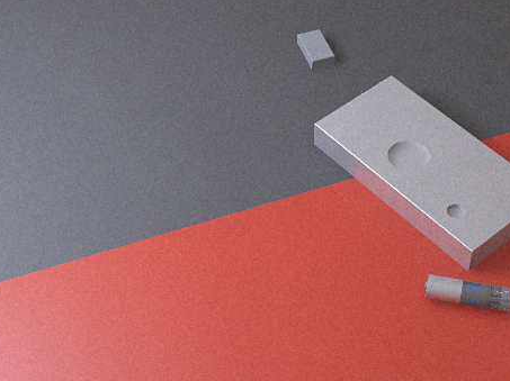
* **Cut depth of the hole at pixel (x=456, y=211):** 0.004 meters
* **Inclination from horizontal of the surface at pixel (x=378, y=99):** 0°
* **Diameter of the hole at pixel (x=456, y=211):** 0.015 meters
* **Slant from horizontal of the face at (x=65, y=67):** 0°
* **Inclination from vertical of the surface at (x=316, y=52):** 89°
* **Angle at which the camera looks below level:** 49°
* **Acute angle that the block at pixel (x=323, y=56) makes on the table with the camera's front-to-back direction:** 16°
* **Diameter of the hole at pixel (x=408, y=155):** 0.035 meters
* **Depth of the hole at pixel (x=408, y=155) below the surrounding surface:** 0.004 meters
